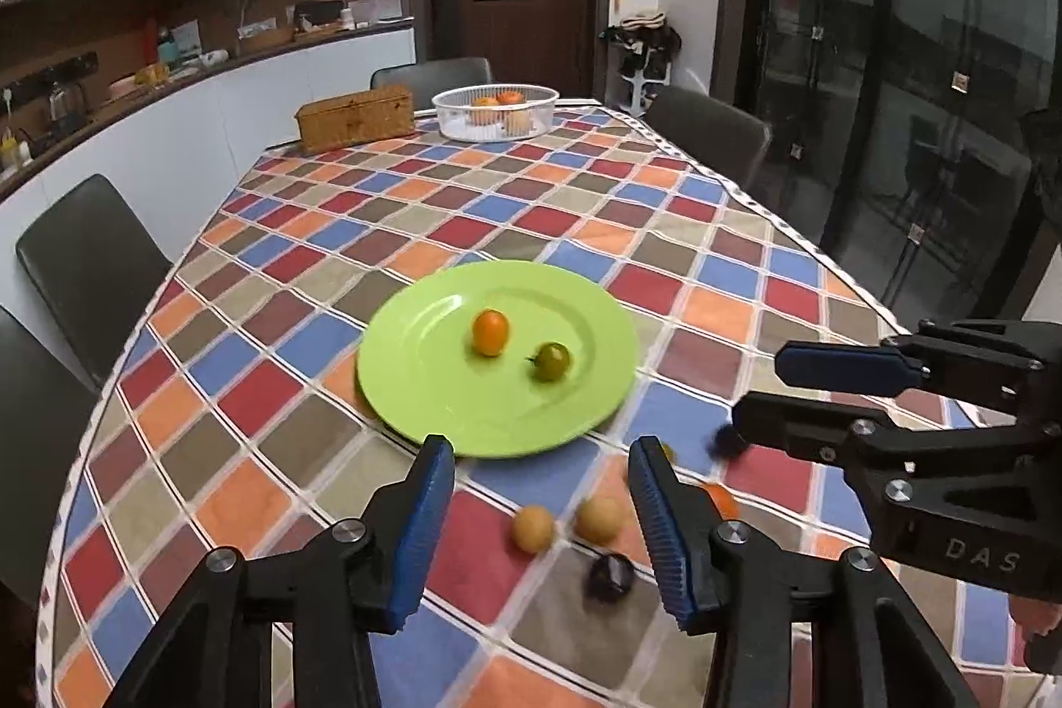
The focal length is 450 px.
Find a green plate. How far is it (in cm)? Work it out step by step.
Pixel: (429, 376)
Endpoints: (355, 359), (638, 359)
Apparent span = 638 - 355 = 283 px
Physical span ≈ 22.0 cm
Distance = focal length × physical span / apparent span = 450 × 22.0 / 283 = 35.0 cm
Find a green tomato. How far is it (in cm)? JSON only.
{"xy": [550, 362], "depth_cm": 32.8}
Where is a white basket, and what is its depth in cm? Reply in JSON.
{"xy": [495, 112], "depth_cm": 75.6}
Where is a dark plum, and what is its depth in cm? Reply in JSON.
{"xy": [609, 577], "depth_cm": 21.1}
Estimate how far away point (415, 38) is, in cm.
161.5
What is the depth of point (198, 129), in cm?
122.6
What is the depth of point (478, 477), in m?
0.281
